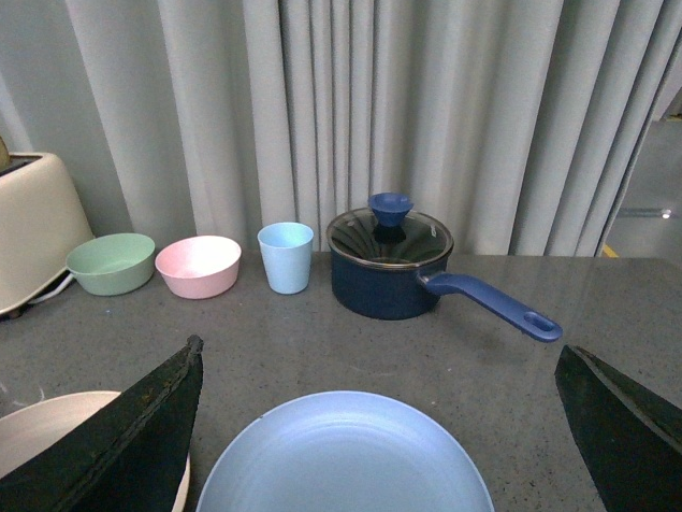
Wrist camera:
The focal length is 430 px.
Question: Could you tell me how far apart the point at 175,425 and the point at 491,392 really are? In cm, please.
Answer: That's roughly 43 cm.

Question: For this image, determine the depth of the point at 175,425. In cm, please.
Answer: About 8 cm.

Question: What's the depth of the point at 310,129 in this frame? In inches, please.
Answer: I'd say 24 in.

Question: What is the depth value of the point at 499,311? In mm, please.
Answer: 430 mm.

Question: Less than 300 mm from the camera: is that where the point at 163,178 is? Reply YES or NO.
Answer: NO.

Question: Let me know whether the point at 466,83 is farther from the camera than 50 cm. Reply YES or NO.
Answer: YES.

